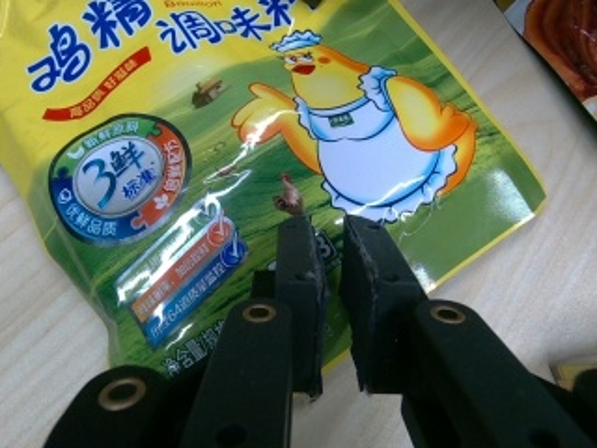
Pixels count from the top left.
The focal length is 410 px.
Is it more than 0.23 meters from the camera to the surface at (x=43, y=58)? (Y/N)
N
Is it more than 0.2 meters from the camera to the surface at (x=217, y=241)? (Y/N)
N
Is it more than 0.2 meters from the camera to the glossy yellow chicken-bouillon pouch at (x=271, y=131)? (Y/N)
N
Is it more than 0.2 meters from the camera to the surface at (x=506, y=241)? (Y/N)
N
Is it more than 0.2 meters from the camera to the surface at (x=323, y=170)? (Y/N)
N
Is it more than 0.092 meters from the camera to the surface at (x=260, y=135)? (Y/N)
Y
